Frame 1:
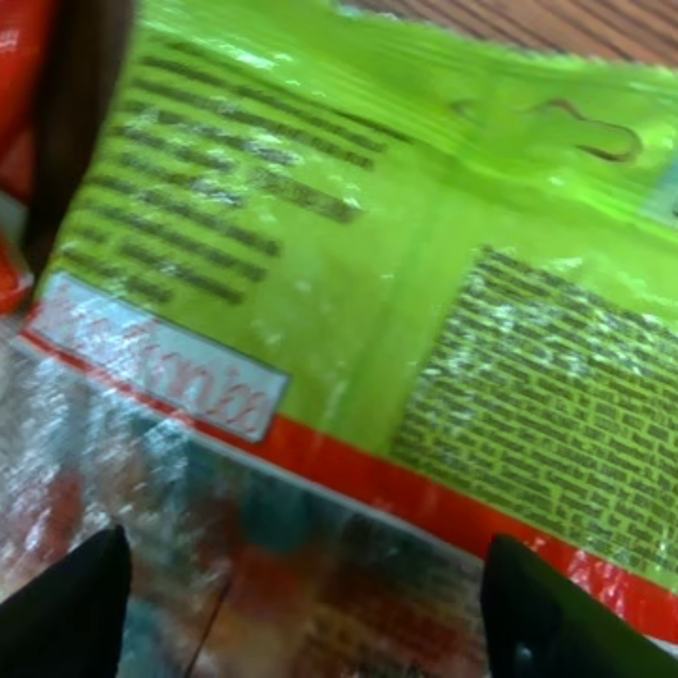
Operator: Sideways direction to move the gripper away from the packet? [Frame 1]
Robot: left
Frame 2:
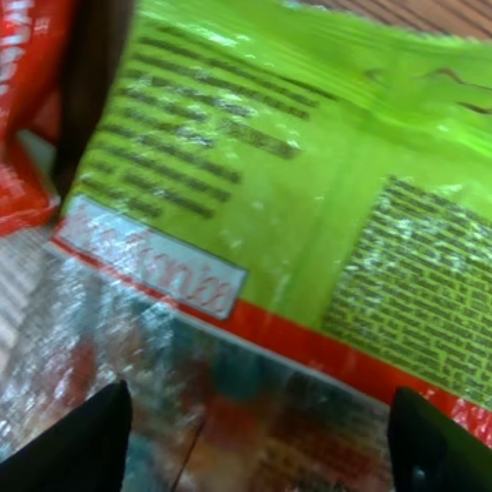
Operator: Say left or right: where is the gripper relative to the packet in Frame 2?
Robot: left
